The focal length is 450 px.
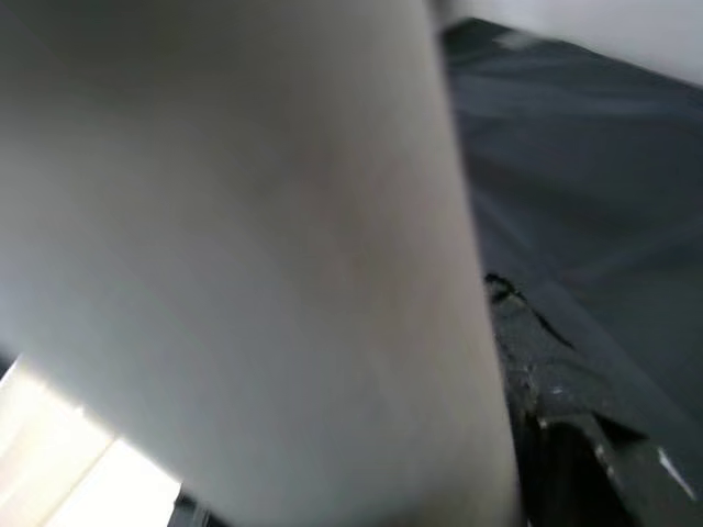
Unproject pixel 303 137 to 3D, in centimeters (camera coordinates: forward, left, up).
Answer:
(5.0, 0.6, 1.4)

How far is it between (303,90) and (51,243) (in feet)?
0.10

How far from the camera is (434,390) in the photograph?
66mm

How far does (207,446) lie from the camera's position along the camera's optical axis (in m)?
0.06

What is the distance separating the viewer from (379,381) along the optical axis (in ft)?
0.21

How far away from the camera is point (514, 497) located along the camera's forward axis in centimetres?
7.0

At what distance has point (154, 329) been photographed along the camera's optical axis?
53 mm

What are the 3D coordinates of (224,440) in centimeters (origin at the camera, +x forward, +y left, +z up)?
(6.2, 1.8, -2.5)

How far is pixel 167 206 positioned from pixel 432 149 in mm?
34

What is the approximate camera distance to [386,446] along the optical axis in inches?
2.63

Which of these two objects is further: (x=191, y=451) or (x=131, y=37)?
(x=191, y=451)

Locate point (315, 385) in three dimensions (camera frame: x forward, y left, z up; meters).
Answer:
(0.060, 0.005, -0.017)

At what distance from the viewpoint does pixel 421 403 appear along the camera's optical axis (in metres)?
0.07

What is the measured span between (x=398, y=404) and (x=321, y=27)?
0.165 feet

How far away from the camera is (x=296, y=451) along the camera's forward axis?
0.06m

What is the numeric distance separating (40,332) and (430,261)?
0.161 feet

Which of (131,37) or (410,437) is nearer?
(131,37)

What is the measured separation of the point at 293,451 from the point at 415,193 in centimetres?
4.1

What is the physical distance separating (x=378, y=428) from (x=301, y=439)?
11 millimetres

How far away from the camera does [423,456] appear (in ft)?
0.22
